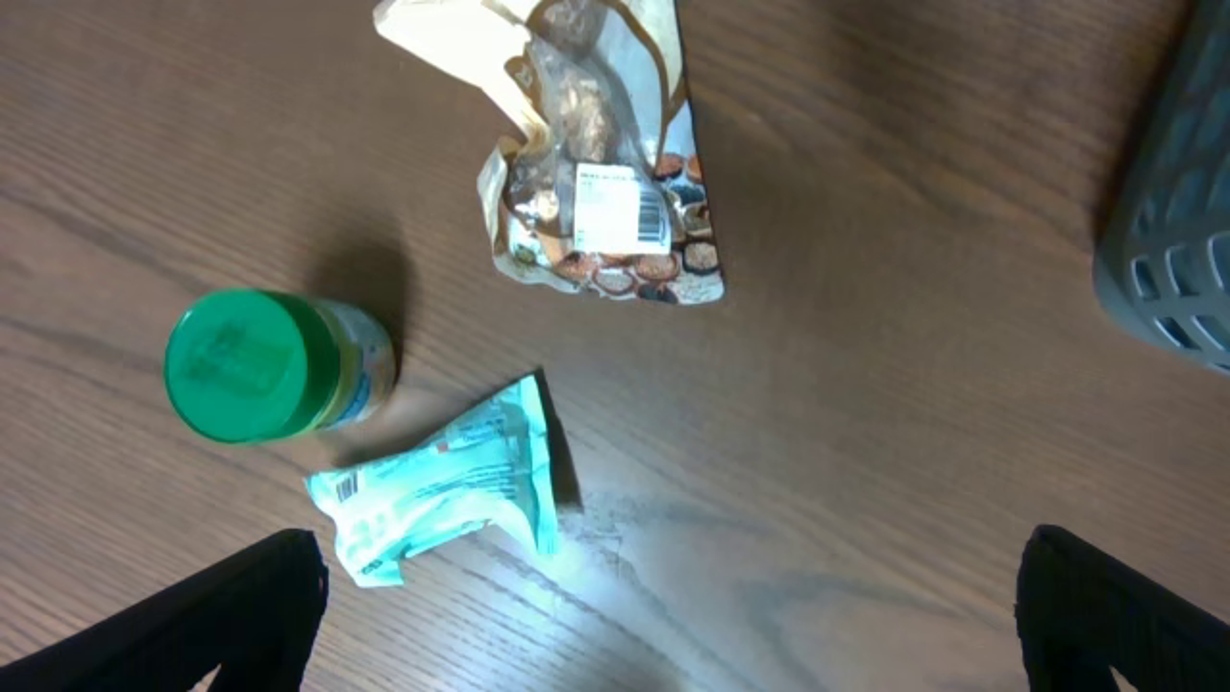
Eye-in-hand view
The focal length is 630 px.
[request] Horizontally, relative to the green packet, is the green-lidded jar left or right in the picture?
[reply] left
[request] Considering only the image's vertical axis, to reach the green-lidded jar, which way does the green packet need to move?
[reply] up
[request] Considering only width, is the green-lidded jar narrow enough to pass between fingers opened to 30 mm? Yes or no?
[reply] no
